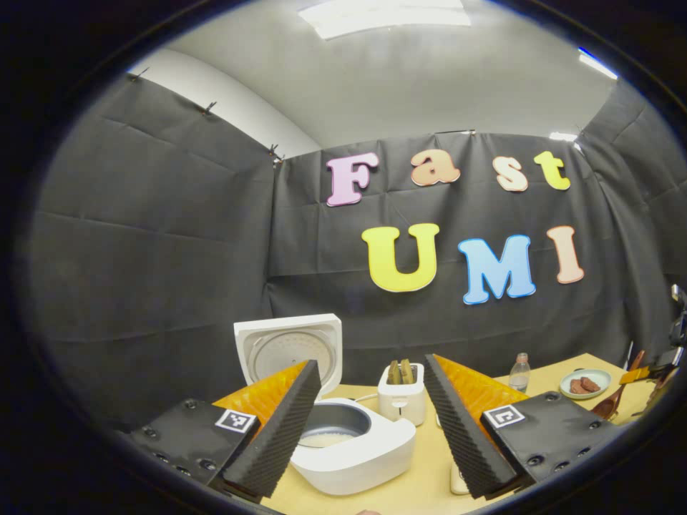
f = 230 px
What's the z-distance of the toaster near 401,393 from the camera?
[A] 98.8 centimeters [B] 23.9 centimeters [C] 48.5 centimeters

C

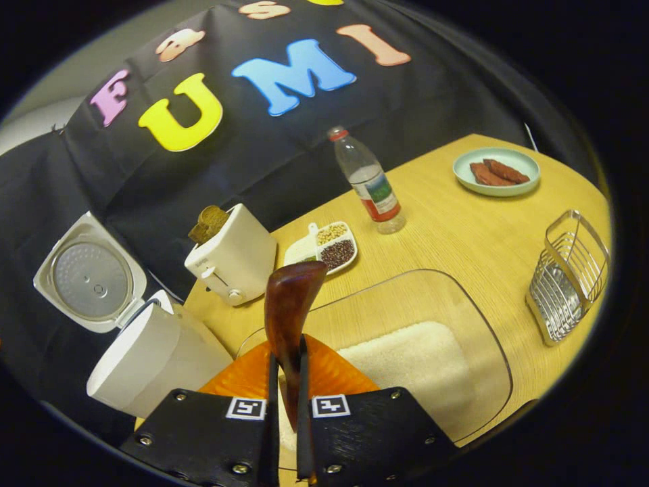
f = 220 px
What's the z-distance of the white toaster near 231,260 from the camera?
[A] 79.7 centimeters [B] 26.1 centimeters [C] 37.9 centimeters [D] 54.9 centimeters

C

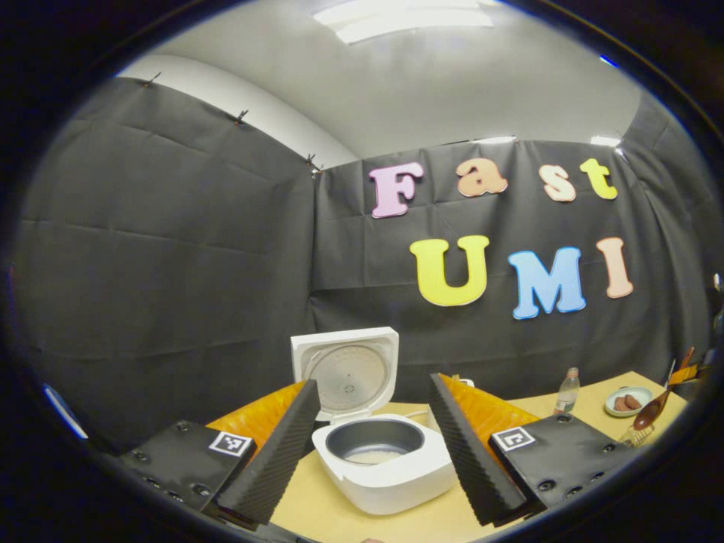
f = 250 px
What's the z-distance of the surface at 276,342 from the camera?
[A] 95.6 centimeters [B] 46.5 centimeters

A

